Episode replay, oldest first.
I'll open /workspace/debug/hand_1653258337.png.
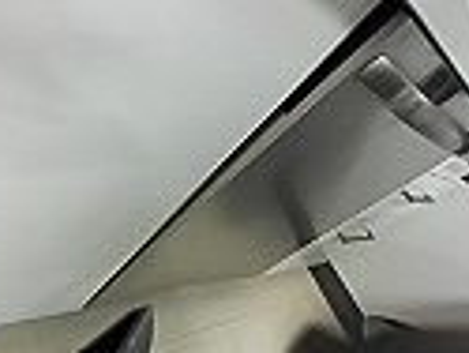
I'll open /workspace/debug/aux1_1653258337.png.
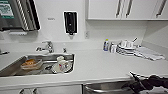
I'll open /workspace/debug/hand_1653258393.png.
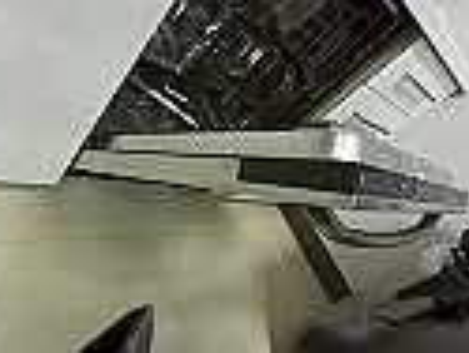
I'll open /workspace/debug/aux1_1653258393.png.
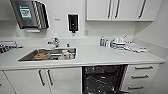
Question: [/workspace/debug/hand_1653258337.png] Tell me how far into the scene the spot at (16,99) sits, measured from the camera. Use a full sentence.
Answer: From the lens, the spot at (16,99) is about 24.5 cm away.

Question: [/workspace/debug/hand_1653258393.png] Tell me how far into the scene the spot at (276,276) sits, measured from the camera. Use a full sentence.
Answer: From the lens, the spot at (276,276) is about 144.2 cm away.

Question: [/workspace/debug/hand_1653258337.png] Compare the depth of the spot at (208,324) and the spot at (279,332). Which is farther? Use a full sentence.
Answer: Seen from the camera, of the spot at (208,324) and the spot at (279,332) the further one is the spot at (279,332).

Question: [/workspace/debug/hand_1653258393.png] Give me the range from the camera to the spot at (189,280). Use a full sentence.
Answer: From the lens, the spot at (189,280) is about 111.8 cm away.

